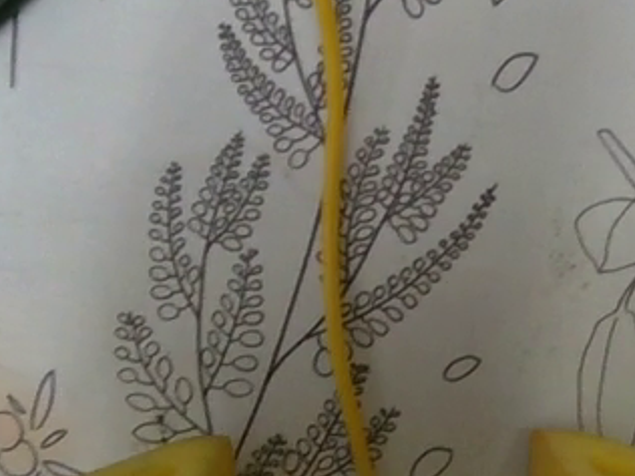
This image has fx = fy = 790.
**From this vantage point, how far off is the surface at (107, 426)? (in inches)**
Maybe 3.8 in.

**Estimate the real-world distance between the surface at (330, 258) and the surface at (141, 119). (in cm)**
~2.6 cm

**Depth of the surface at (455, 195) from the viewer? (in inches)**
Close to 3.4 in.

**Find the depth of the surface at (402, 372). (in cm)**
Depth: 9.2 cm.

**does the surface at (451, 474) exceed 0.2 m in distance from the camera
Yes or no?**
No.

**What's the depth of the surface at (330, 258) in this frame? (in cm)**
I'd say 8.8 cm.

